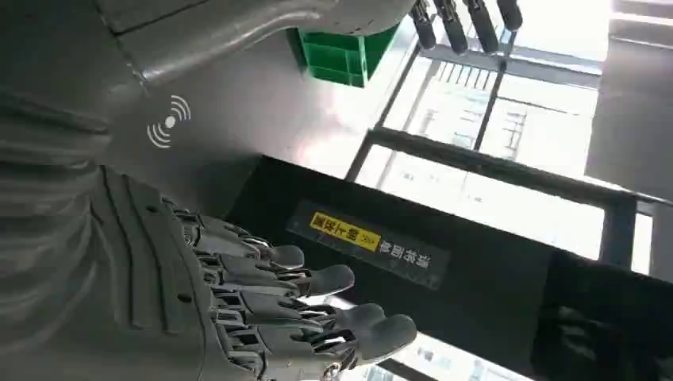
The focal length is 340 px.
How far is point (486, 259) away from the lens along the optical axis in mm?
392

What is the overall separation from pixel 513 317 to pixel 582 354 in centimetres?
6.7

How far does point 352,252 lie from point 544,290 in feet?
0.703

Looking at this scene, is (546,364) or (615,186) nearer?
(546,364)

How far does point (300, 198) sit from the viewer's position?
1.515ft

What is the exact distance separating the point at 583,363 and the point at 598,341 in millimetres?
28

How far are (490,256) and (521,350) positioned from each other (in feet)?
0.326

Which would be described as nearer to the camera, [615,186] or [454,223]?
[454,223]

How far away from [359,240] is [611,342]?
0.275 meters

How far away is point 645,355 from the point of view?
0.327 m

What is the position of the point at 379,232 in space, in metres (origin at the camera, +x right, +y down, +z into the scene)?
(0.053, 0.049, 0.426)

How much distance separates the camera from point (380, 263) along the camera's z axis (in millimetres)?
409

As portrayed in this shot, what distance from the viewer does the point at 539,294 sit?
367mm

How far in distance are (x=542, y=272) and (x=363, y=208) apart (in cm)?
21.5

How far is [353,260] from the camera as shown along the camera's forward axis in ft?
1.363

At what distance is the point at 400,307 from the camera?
0.384 metres

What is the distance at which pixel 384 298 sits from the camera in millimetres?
390

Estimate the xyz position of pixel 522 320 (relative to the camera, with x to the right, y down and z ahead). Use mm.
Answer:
(195, 134, 359)

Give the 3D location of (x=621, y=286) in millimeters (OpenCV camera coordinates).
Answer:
(298, 99, 357)

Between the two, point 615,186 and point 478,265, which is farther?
point 615,186

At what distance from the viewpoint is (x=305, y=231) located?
0.441 meters
